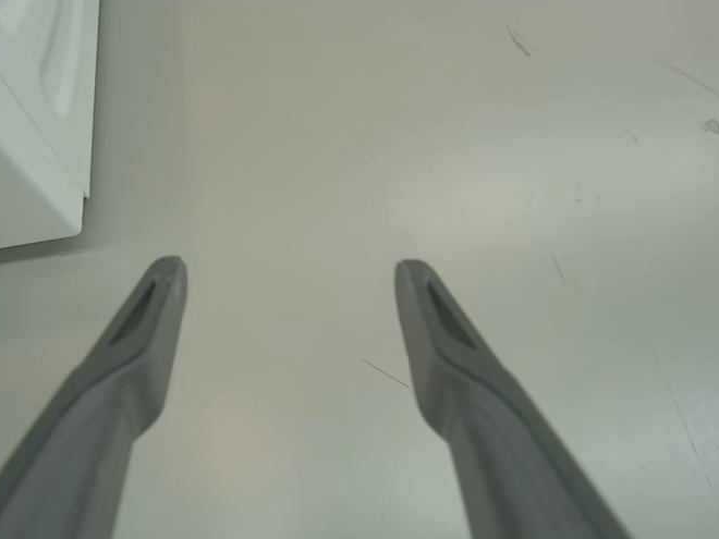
Q1. Which is at a greater distance from the camera, the surface at (666,33) or the surface at (151,478)?
A1. surface at (666,33)

Q2. Which is at a greater distance from the camera, the surface at (157,129) or the surface at (660,478)?
A2. surface at (157,129)

Q3. Which is at a greater distance from the camera, the surface at (710,465) or the surface at (283,29)?
A3. surface at (283,29)

Q4. Estimate how far from the lens the surface at (197,4) is. Answer in m. Number only.
A4. 0.607

